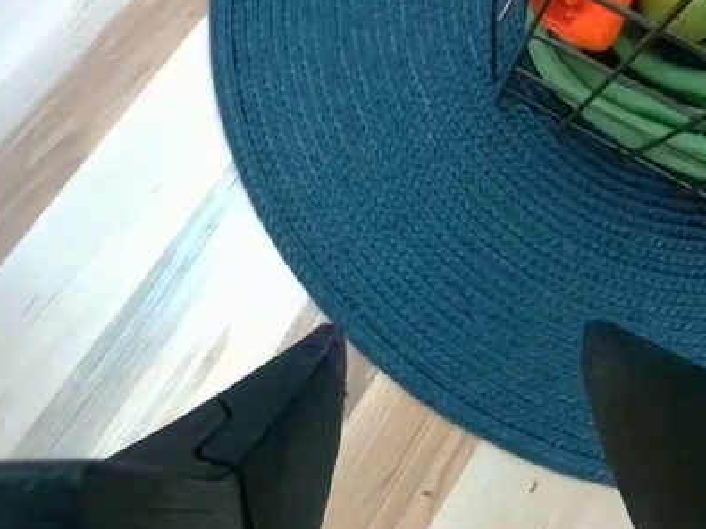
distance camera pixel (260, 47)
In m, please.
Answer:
0.224
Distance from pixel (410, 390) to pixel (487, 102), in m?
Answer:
0.113
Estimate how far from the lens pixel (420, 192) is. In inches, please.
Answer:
8.4
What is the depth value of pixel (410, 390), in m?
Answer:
0.205
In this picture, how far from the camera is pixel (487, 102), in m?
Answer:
0.219
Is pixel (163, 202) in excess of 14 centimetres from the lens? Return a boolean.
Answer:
True
